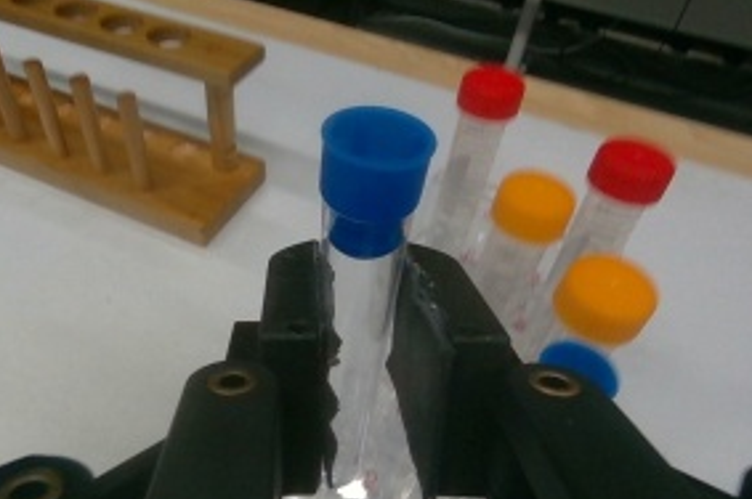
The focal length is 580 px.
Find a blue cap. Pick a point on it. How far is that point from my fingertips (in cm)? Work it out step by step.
Where the fingertips would meet: pixel (347, 306), depth ≈ 11.2 cm
Blue cap: pixel (378, 142), depth ≈ 6.9 cm
Ahead = object depth - fingertip depth = 6.9 - 11.2 = -4.3 cm
Right of the fingertips ≈ 0.0 cm
Down from the fingertips ≈ -2.3 cm
Distance = sqrt(ahead^2 + right^2 + down^2) = sqrt((-4.3)^2 + 0.0^2 + (-2.3)^2) = 4.9 cm
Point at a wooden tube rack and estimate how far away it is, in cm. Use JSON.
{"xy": [176, 179], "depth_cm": 32.1}
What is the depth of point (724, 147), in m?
0.434
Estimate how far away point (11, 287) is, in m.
0.282
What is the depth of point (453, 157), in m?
0.212
